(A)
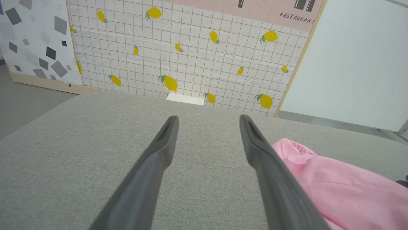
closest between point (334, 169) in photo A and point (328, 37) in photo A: point (334, 169) in photo A
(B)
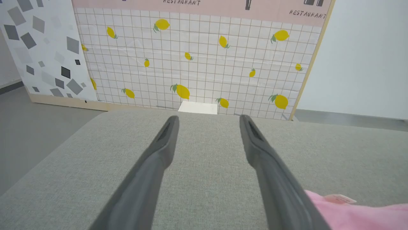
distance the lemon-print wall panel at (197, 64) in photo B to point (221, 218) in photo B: 29.9 inches
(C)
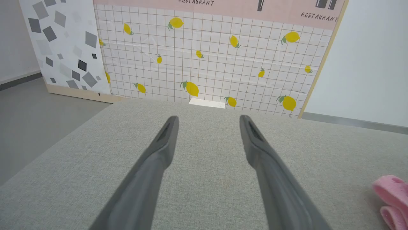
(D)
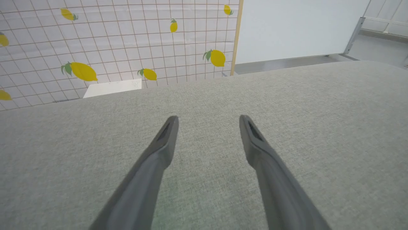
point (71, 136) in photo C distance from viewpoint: 12.8 inches
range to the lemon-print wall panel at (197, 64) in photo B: 33.6 inches
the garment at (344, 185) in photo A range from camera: 7.1 inches
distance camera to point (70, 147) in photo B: 12.6 inches
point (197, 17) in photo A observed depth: 29.8 inches
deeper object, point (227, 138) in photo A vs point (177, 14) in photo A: point (177, 14) in photo A
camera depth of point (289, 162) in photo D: 5.5 inches
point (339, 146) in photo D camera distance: 6.1 inches
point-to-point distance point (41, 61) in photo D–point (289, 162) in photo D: 32.8 inches
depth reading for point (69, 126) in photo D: 7.0 inches
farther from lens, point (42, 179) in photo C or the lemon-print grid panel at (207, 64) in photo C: the lemon-print grid panel at (207, 64) in photo C
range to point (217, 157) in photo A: 10.9 inches
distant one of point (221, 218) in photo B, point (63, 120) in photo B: point (63, 120) in photo B
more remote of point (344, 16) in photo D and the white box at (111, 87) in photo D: point (344, 16) in photo D
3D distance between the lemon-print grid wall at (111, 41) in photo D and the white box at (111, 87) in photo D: 7.2 inches
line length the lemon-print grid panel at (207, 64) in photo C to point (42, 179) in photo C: 31.4 inches
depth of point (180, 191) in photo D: 4.7 inches
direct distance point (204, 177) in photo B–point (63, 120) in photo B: 45.3 inches
